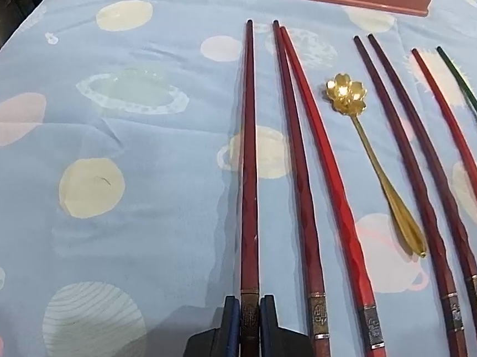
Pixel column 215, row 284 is 0 cm above the table.
